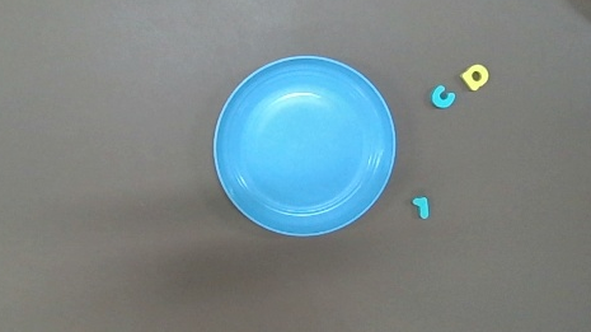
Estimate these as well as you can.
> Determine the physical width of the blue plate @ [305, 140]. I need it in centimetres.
19.7 centimetres
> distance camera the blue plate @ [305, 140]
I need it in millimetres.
554 millimetres
